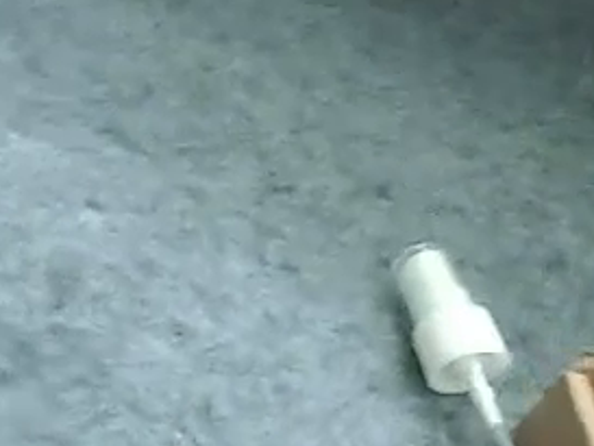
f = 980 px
Estimate depth: pixel (135, 401). Use m. Return JSON.
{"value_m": 0.264}
By what amount is pixel (379, 220) deeper than pixel (146, 342) (m)? Return JSON.
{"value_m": 0.047}
Find the depth of pixel (592, 438). Use m. Return JSON.
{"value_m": 0.241}
From the camera, how far is pixel (286, 407) (m)? Return JSON.
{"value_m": 0.274}
How far does pixel (423, 440) lie from the point of view of this shot (m)? Return JSON.
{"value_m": 0.278}
Depth to pixel (48, 429), please. Use m. Return JSON.
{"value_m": 0.253}
